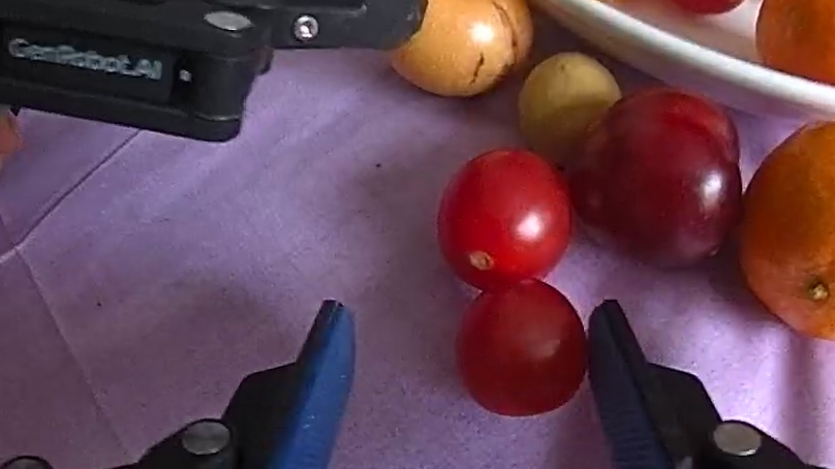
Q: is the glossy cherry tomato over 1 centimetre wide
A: yes
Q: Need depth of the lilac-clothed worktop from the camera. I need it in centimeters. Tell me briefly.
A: The depth of the lilac-clothed worktop is 14.7 centimetres.
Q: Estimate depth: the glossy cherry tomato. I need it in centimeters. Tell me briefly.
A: The estimated depth of the glossy cherry tomato from the camera is 11.4 centimetres.
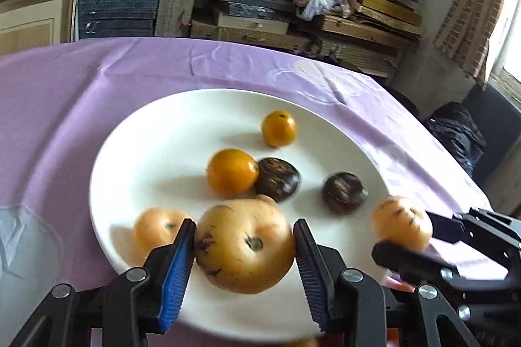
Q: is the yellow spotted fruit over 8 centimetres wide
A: no
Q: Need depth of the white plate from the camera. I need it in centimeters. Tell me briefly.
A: The depth of the white plate is 22.4 centimetres.
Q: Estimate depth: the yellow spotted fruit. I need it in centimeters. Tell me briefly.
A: The estimated depth of the yellow spotted fruit from the camera is 9.9 centimetres.
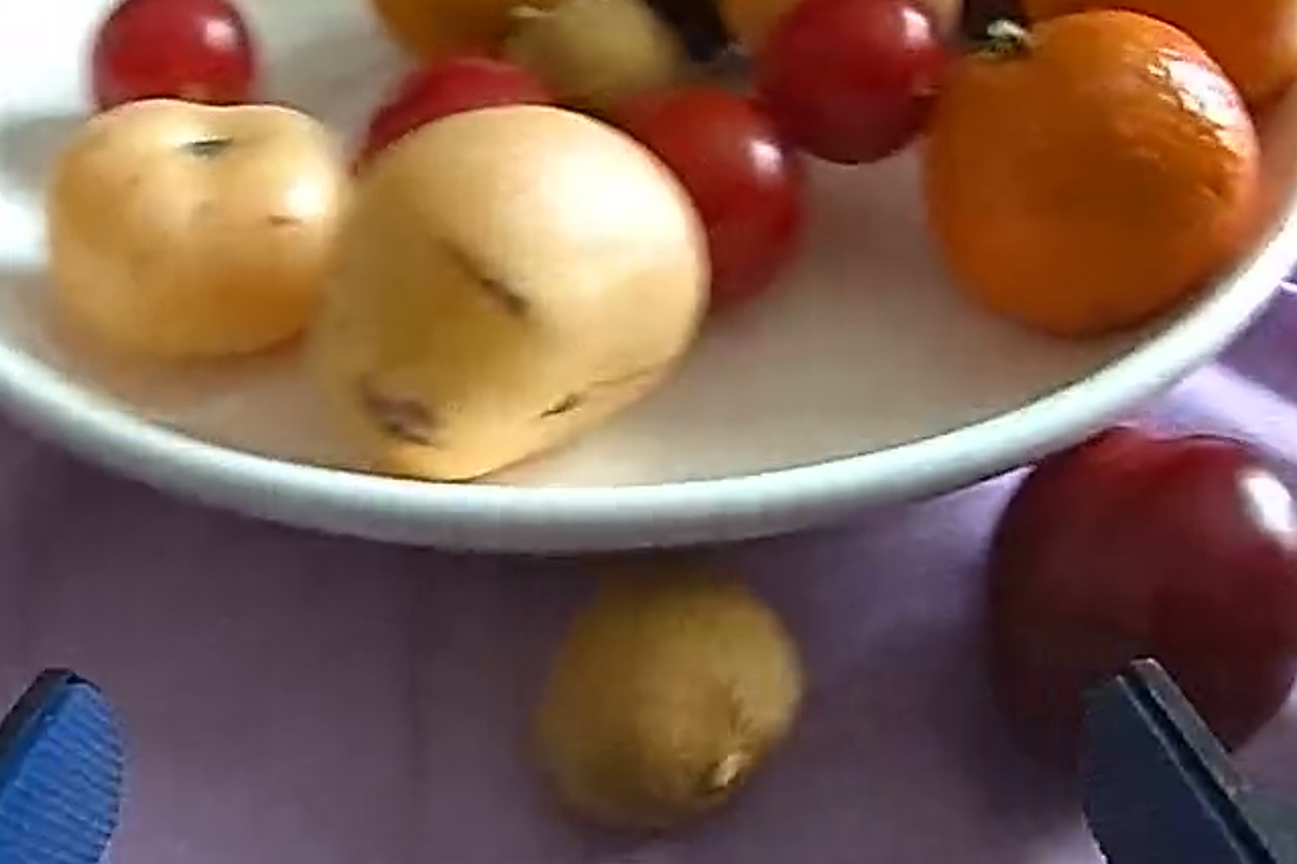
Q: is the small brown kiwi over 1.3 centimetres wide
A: yes
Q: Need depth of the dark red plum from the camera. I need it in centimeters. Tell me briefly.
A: The depth of the dark red plum is 11.8 centimetres.
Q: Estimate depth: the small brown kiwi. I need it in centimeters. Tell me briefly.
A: The estimated depth of the small brown kiwi from the camera is 12.5 centimetres.
